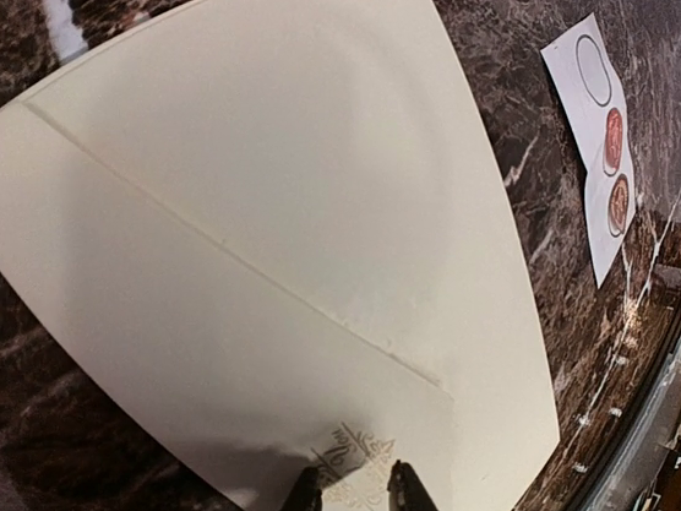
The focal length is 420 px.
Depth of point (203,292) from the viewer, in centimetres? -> 7.4 cm.
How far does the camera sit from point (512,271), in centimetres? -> 12.8 cm.
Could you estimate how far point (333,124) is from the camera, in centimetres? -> 8.3 cm.
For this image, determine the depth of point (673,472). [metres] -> 0.586 m.
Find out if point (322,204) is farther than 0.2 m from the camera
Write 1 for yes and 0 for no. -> 0
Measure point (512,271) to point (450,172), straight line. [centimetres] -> 4.5 cm.
